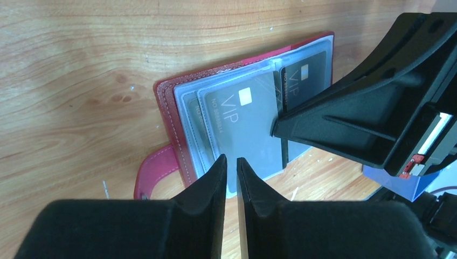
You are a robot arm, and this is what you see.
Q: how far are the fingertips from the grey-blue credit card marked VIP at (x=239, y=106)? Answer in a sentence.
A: The Euclidean distance from the gripper fingertips to the grey-blue credit card marked VIP at (x=239, y=106) is 1.5 in.
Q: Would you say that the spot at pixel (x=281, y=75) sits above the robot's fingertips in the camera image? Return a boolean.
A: True.
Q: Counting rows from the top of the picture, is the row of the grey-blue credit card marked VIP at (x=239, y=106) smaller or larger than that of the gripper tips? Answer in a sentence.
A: The row number is smaller for the grey-blue credit card marked VIP at (x=239, y=106).
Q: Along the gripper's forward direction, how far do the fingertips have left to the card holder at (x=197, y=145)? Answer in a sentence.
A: The fingertips would come level with the card holder at (x=197, y=145) after a forward move of 0.4 in.
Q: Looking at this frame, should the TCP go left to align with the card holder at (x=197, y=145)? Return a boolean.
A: True
